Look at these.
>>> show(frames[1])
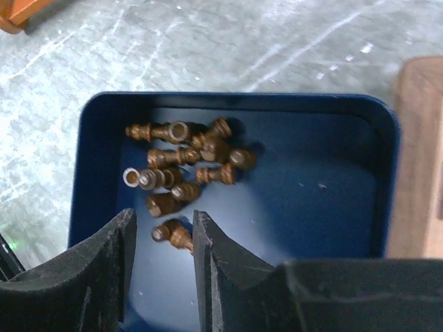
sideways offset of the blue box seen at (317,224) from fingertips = 97 millimeters right
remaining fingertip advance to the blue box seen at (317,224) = 30 millimeters
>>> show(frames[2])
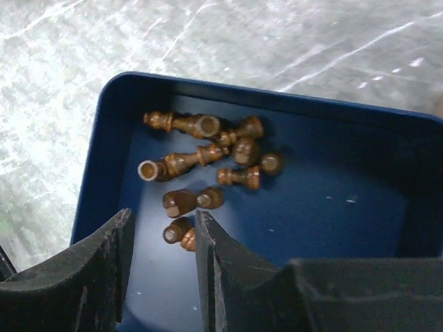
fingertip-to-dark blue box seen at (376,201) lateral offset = 126 millimeters right
